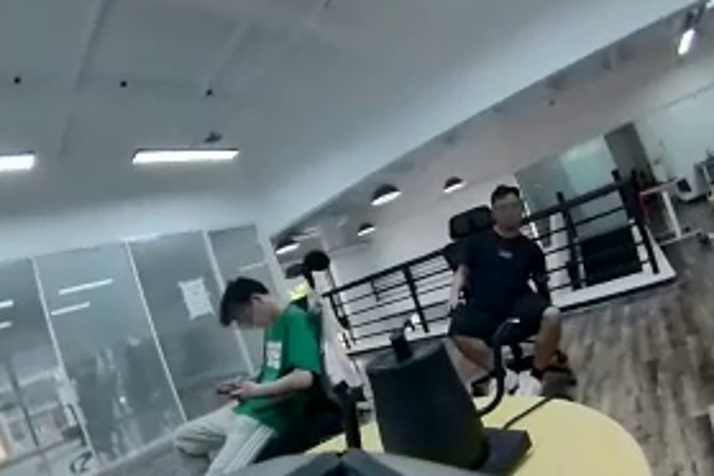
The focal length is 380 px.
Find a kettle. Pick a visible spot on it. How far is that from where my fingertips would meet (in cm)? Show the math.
Where the fingertips would meet: pixel (312, 447), depth ≈ 10.7 cm
Kettle: pixel (423, 397), depth ≈ 44.7 cm
Forward = object depth − fingertip depth = 44.7 − 10.7 = 34.0 cm
Right of the fingertips ≈ 11.2 cm
Down from the fingertips ≈ 10.7 cm
Total distance = √(forward² + right² + down²) = √(34.0² + 11.2² + 10.7²) = 37.4 cm
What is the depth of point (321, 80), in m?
4.594
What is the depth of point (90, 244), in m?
4.116
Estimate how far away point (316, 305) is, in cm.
183.1
